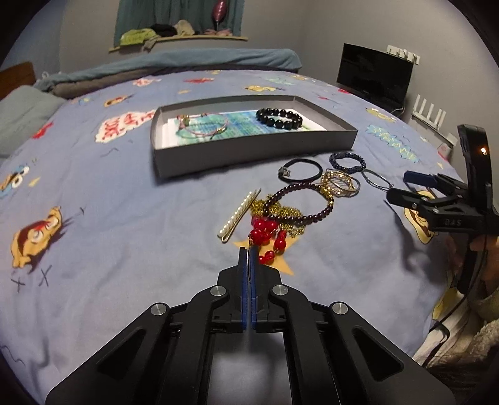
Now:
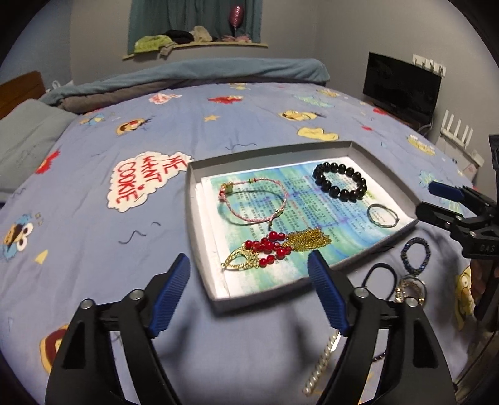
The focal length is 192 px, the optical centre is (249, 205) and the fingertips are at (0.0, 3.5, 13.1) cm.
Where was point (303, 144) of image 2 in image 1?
[249, 95]
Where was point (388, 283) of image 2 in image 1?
[312, 171]
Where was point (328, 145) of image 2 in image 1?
[272, 98]
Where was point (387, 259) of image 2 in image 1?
[313, 158]
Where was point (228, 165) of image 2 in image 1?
[189, 109]
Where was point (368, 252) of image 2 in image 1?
[292, 151]
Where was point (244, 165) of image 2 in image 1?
[201, 110]
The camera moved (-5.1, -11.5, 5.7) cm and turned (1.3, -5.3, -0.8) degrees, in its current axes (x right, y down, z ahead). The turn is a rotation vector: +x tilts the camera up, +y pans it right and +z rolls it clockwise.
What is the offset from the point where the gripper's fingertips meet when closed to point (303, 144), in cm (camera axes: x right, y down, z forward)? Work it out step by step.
In image 1: (249, 95)
Lens distortion: too large to triangulate
Depth by eye ≈ 28.7 cm
Right of the camera ≈ 8.7 cm
Down from the camera ≈ -9.9 cm
Offset = (right, down, depth) − fingertips = (8.7, -9.9, 28.7) − (0.0, 3.5, 13.1) = (8.7, -13.4, 15.6) cm
Would closing now pinch that exact spot? no
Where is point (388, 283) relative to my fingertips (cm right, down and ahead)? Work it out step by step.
In image 1: (312, 171)
Lens distortion: too large to triangulate
Depth by eye ≈ 15.0 cm
Right of the camera ≈ 14.5 cm
Down from the camera ≈ 8.1 cm
Offset = (right, down, depth) − fingertips = (14.5, 8.1, 15.0) − (0.0, 3.5, 13.1) = (14.5, 4.6, 1.9) cm
Would closing now pinch that exact spot? no
